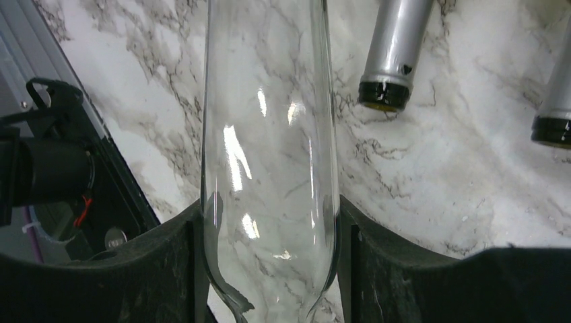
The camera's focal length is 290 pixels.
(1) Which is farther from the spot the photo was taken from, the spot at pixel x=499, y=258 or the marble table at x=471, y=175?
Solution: The marble table at x=471, y=175
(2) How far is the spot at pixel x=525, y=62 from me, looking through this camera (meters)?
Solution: 0.18 m
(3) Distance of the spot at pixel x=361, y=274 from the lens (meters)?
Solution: 0.08 m
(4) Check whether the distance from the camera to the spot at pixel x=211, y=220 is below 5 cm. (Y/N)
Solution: N
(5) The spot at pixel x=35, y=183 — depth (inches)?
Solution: 10 in
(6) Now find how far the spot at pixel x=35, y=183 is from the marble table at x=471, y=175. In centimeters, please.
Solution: 34 cm
